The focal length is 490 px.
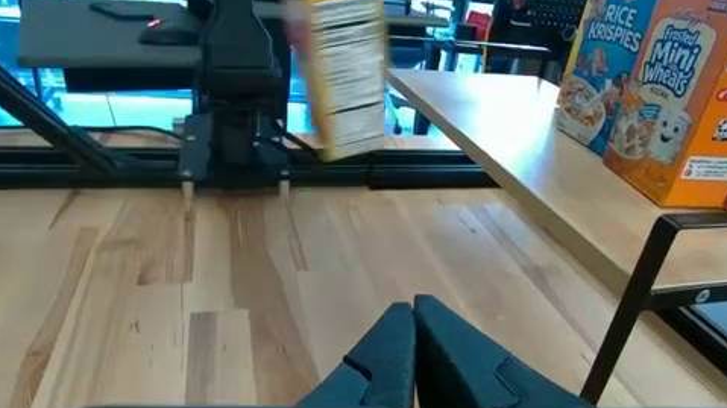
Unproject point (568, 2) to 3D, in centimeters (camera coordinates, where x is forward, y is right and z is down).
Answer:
(214.8, 88.6, -87.2)

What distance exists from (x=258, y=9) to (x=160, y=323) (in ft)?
2.238

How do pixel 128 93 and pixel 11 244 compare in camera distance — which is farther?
pixel 128 93

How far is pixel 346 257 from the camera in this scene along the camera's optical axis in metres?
0.477

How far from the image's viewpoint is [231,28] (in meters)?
0.499

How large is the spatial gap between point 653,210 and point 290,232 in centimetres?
33.0

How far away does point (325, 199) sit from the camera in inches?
22.92

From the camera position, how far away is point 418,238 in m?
0.521

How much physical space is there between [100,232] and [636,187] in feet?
1.486

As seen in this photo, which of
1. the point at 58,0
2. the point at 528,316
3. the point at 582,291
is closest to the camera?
the point at 528,316

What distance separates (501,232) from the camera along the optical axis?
552 mm

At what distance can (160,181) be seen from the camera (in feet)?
1.823

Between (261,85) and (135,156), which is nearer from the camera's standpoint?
(261,85)

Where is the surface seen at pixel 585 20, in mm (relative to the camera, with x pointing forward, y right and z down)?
(381, 170, -141)

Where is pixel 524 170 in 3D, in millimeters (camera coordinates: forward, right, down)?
(320, 105, -21)

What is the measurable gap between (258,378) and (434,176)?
38.4 cm

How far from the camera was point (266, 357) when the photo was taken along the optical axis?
34.9 cm

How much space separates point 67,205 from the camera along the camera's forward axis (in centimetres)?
50.5

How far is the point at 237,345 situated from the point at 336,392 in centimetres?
31.8

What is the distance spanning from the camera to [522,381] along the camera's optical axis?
6.4 cm

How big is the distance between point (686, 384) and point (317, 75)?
358 millimetres

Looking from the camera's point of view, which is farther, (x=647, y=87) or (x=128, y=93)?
(x=128, y=93)

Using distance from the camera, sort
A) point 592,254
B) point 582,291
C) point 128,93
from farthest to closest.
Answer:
point 128,93
point 582,291
point 592,254
